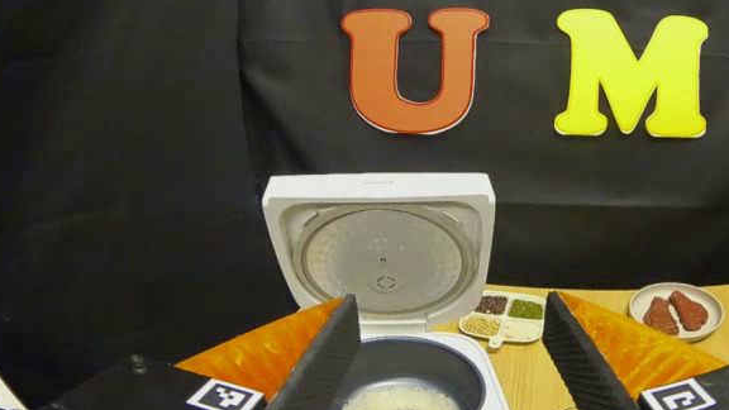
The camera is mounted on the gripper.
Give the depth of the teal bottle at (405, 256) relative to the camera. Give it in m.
I can't spot any teal bottle.
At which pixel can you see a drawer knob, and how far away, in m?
I don't see any drawer knob in this image.
I need to know if the plate at (677, 309) is closer than 1 meter to the camera.
yes
Find the depth of the divided dish. Give it in m.
The depth of the divided dish is 0.676 meters.
